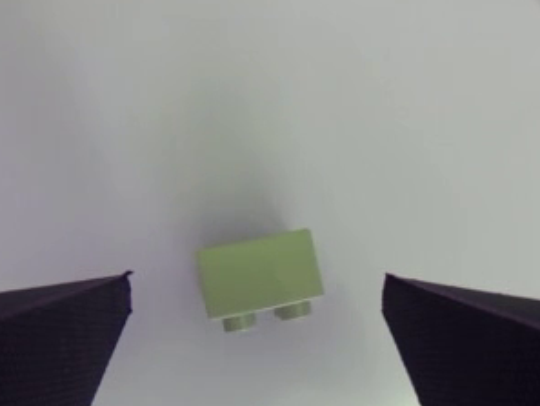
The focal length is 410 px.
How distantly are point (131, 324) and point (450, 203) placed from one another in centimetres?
12.6

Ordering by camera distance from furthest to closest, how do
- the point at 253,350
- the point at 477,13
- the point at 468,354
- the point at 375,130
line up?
1. the point at 477,13
2. the point at 375,130
3. the point at 253,350
4. the point at 468,354

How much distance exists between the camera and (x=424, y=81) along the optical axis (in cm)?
16.3

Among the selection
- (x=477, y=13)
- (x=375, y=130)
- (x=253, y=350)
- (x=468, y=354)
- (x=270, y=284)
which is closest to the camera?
(x=468, y=354)

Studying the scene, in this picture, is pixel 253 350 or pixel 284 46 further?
pixel 284 46

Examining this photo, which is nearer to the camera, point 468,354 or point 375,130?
point 468,354

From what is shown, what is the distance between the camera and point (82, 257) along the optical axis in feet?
0.442

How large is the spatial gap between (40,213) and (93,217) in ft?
0.072

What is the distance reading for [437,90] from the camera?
6.38 inches

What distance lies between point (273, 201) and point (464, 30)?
12.7cm

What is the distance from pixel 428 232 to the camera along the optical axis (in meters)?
0.148

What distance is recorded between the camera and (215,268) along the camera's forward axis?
10.9 centimetres

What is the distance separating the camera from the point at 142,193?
0.142 meters

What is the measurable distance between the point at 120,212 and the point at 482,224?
13.8 centimetres

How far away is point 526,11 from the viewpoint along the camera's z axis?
0.181m

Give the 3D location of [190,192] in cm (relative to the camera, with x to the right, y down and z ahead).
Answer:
(-2.8, -0.4, 14.4)

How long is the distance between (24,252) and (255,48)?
12.0cm

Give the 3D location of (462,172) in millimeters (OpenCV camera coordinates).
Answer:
(78, -12, 155)

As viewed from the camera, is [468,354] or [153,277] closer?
[468,354]

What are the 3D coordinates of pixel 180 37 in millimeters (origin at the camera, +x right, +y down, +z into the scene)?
(-37, -68, 157)

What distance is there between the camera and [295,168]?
149 mm

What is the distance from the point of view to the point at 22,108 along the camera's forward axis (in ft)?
0.476

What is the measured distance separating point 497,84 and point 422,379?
0.144 meters
